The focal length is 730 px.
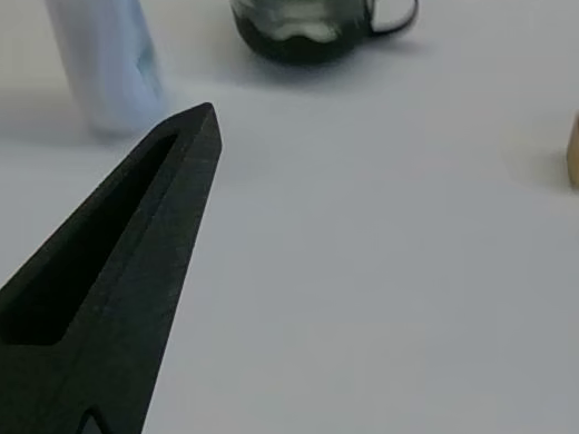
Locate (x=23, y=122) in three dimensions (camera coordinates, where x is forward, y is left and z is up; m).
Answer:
(0.380, 0.126, 0.047)

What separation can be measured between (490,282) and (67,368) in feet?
0.79

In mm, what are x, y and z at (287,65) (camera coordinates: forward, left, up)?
(399, 0, 83)

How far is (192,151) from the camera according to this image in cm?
11.5

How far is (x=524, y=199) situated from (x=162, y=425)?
0.588 feet

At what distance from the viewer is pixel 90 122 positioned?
0.36 meters

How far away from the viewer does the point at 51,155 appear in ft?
1.19

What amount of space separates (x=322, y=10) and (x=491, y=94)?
100mm

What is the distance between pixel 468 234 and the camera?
0.31 metres

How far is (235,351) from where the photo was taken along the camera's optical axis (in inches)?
11.31

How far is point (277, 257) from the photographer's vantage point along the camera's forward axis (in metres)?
0.31

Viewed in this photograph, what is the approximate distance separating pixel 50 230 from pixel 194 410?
4.31 inches

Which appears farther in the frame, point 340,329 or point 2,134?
point 2,134

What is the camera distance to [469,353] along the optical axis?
0.909 feet

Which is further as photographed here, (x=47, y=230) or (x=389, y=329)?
(x=47, y=230)

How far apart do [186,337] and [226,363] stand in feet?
0.07

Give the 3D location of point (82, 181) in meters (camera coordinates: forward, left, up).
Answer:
(0.351, 0.091, 0.017)

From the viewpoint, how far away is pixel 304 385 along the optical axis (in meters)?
0.28

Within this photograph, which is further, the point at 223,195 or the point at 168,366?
the point at 223,195

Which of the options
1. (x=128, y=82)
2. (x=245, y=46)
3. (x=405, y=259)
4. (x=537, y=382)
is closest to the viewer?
(x=537, y=382)

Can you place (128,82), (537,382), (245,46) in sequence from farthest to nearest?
(245,46) > (128,82) > (537,382)

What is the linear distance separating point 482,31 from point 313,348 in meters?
0.23

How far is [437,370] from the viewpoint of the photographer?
10.78 inches
